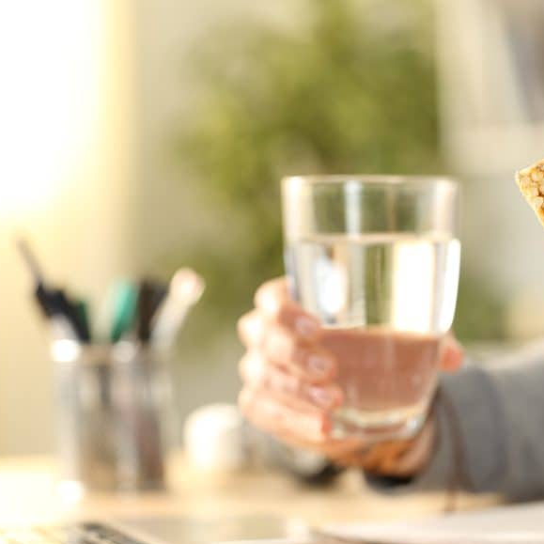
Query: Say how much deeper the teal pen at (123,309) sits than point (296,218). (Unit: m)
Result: 0.32
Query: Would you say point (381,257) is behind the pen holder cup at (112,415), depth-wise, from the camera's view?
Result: no
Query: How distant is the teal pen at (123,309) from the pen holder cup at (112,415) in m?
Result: 0.08
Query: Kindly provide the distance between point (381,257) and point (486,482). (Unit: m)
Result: 0.25
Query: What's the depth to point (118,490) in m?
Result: 1.52
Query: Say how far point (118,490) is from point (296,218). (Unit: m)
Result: 0.38
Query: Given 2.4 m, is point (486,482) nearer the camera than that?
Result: yes
